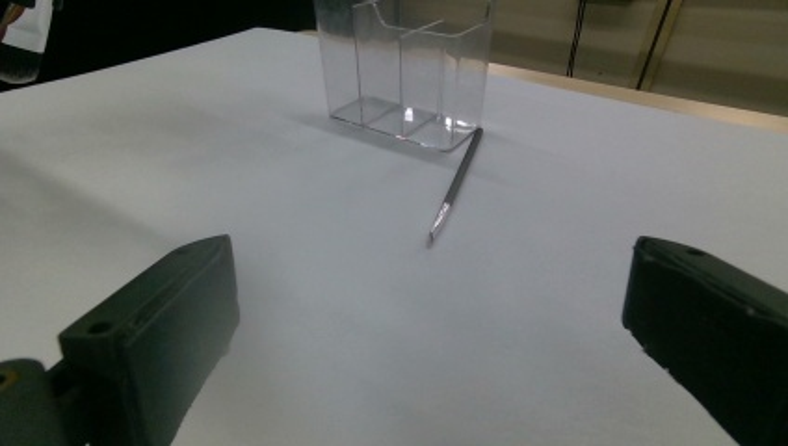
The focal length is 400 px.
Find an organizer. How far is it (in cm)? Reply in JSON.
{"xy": [404, 47], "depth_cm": 27.6}
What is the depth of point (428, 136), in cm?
30.6
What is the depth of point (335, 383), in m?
0.16
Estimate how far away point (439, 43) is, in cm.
25.9
